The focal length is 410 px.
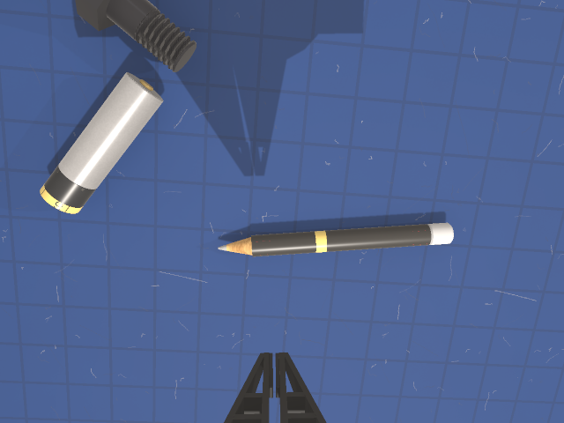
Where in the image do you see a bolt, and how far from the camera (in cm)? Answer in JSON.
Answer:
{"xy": [141, 27], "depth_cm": 16.0}

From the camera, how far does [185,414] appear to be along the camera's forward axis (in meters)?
0.227

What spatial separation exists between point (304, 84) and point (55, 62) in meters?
0.110

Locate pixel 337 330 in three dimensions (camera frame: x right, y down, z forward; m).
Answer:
(0.030, 0.063, 0.219)

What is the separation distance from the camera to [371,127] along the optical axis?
193 mm

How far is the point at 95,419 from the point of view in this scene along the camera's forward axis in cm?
22.5

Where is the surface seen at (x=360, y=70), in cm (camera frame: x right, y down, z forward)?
(3.6, -6.4, 18.7)

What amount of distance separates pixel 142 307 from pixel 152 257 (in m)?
0.028

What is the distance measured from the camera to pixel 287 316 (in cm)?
21.5

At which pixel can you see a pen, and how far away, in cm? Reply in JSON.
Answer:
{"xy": [343, 240], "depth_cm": 19.6}

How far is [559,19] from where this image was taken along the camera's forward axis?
0.186 metres

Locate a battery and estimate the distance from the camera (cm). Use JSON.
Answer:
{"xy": [101, 144], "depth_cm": 17.2}

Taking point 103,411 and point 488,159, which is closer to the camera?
point 488,159

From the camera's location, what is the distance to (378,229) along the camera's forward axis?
0.198 metres

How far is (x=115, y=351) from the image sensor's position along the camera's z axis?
215 millimetres

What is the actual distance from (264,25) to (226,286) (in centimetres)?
12.5

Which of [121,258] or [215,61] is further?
[121,258]

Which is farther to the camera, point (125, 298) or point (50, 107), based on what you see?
point (125, 298)

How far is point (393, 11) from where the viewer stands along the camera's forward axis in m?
0.181

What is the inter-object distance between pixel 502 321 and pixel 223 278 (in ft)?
0.497
